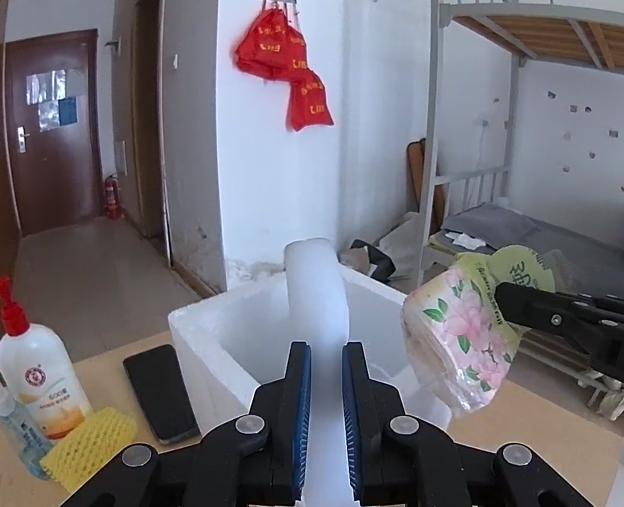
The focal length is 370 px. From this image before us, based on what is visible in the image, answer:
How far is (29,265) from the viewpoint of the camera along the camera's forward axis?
2.386 m

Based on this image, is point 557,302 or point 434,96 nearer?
point 557,302

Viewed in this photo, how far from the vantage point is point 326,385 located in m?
0.117

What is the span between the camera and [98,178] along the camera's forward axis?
335.6cm

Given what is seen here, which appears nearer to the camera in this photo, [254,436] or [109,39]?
[254,436]

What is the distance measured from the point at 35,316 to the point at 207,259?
120.9 cm

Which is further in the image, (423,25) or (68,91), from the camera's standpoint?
(68,91)

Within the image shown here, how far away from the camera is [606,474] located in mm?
249

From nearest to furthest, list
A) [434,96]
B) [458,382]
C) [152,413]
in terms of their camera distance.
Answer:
[458,382] < [152,413] < [434,96]

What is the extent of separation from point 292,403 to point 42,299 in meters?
2.577

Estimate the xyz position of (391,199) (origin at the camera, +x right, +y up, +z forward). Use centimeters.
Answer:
(52.4, 35.8, 238.1)

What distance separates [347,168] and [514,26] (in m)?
1.186

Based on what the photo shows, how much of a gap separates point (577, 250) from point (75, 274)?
3.159m

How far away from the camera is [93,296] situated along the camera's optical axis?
6.701 feet

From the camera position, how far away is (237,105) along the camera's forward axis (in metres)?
1.492

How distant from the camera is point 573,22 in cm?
85.3

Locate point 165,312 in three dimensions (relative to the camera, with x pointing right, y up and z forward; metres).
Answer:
(-0.818, -0.326, 1.924)

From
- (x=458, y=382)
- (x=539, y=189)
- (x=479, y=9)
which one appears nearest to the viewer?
(x=458, y=382)

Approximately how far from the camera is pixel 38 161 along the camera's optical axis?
9.360ft

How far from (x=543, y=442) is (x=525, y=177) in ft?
6.802

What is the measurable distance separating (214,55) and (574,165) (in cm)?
198.6

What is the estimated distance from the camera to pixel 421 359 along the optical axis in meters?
0.131

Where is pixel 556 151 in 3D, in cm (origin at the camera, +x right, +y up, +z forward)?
(143.3, 60.9, 176.7)
